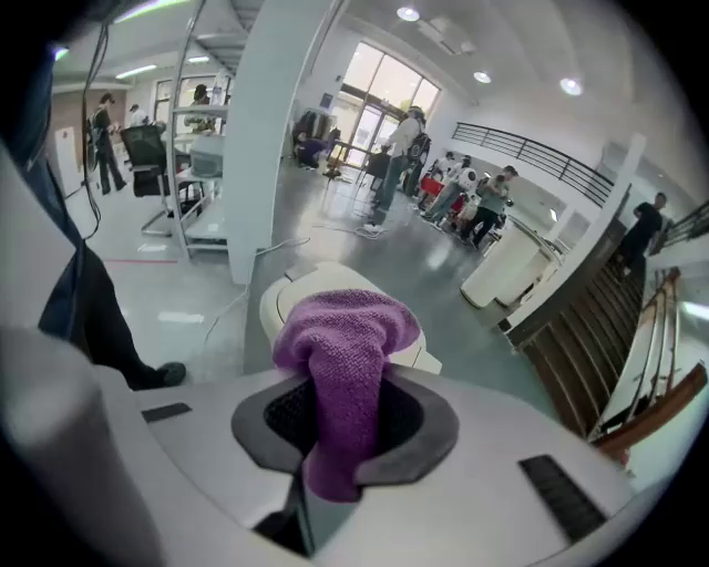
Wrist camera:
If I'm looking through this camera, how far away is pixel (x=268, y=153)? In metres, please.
0.596 m.
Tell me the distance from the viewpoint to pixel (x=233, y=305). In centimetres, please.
91.9 cm.
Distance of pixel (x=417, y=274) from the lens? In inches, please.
53.0 in.
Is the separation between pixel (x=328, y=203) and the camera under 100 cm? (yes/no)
No.
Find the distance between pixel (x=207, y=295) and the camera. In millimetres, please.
895 mm.
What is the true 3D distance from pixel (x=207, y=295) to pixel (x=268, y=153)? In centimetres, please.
92.7 cm.
